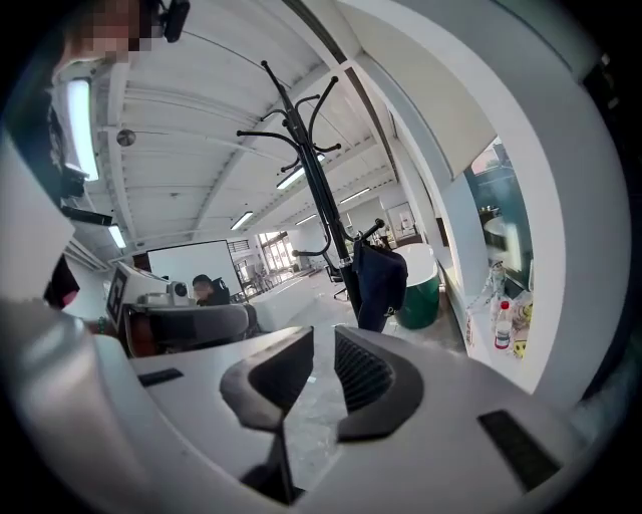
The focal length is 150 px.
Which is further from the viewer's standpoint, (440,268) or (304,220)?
(304,220)

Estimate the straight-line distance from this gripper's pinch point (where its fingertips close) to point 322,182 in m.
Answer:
0.43

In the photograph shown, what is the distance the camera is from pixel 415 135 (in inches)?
30.45

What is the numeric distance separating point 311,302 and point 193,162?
350.5cm

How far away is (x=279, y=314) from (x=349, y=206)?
11.848ft

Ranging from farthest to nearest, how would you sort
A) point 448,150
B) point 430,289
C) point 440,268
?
point 440,268 > point 430,289 > point 448,150

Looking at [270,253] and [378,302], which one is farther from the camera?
[270,253]

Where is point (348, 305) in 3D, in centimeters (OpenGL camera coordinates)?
(46.2, -91.0, -253.6)

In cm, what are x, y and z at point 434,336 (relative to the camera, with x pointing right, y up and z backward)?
(102.3, -75.6, -108.5)

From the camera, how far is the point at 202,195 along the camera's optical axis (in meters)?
2.59

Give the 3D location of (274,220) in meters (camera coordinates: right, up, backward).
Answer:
(-1.407, 0.978, -4.301)

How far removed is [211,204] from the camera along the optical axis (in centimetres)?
270.1

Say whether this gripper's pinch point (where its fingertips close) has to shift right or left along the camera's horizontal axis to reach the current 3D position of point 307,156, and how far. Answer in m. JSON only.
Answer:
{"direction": "left", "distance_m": 0.040}

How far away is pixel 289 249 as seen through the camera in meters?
4.20

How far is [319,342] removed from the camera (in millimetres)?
1720

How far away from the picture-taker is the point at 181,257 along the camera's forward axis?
5.264ft

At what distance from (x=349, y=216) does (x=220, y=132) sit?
3818 mm

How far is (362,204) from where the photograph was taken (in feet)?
14.65

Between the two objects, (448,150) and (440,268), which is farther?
(440,268)

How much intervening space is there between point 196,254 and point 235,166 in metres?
1.47

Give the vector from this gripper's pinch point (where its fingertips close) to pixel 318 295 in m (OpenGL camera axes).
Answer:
(-0.083, -1.010, -3.625)

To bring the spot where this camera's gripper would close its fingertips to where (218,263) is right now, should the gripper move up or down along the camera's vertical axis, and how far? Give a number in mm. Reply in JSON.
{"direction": "down", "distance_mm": 101}

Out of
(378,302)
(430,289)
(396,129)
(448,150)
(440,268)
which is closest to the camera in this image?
(378,302)

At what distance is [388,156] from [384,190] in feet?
3.98

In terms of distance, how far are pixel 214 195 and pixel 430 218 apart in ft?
13.29

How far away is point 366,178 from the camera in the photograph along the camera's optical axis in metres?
4.27

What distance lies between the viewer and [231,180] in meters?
2.52
